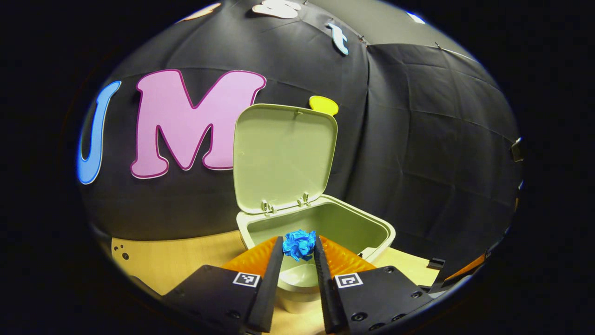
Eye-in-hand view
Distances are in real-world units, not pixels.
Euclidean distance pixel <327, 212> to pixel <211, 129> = 35.2 cm
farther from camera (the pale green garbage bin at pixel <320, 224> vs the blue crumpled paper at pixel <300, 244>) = The pale green garbage bin
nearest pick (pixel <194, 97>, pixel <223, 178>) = Pixel <194, 97>
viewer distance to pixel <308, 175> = 28.3 cm
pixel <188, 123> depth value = 26.3 cm
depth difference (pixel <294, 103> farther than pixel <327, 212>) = 13.5 cm
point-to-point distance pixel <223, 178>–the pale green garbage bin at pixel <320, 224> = 28.8 cm
